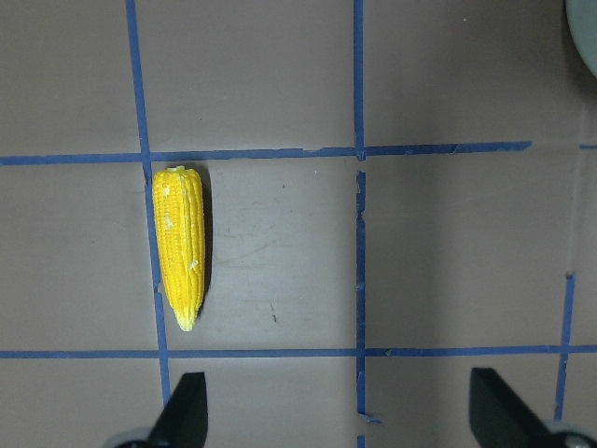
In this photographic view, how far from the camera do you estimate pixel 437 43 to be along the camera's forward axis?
17.76 inches

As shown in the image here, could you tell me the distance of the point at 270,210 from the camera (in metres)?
0.491

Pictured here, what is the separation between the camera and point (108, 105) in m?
0.474

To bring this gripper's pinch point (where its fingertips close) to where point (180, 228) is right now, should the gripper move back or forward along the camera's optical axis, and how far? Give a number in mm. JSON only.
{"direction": "forward", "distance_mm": 293}

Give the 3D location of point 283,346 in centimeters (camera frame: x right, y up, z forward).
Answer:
(-2.2, -14.6, 52.3)

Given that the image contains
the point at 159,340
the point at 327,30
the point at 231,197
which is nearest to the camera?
the point at 327,30

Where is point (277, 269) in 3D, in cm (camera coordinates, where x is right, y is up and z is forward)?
(-2.7, -5.1, 50.4)

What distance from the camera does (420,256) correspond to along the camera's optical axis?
1.627 feet

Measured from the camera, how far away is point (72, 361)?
53.5 cm

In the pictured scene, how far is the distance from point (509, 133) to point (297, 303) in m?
0.302

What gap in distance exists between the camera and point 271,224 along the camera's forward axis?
1.622ft

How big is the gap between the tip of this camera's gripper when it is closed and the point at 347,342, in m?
0.370

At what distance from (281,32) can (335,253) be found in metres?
0.247

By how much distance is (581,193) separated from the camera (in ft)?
1.563

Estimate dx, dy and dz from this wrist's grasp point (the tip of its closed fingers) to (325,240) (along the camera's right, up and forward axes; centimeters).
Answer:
(1.5, 4.1, 33.5)

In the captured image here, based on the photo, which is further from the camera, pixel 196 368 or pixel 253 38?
pixel 196 368

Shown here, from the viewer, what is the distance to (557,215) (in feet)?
1.581

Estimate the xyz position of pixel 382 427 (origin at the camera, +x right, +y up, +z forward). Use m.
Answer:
(0.102, -0.251, 0.538)

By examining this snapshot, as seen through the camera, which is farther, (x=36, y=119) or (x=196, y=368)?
(x=196, y=368)

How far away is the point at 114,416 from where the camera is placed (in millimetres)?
548

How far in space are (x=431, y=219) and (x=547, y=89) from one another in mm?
181

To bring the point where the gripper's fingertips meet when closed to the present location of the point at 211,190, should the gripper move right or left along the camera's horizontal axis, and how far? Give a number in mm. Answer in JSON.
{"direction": "left", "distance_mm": 114}

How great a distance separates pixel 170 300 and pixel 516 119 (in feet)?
1.393

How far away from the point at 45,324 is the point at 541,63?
2.096ft

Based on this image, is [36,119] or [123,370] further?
[123,370]

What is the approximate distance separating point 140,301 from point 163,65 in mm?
271

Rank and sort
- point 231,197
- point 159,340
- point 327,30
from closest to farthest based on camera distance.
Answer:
point 327,30, point 231,197, point 159,340
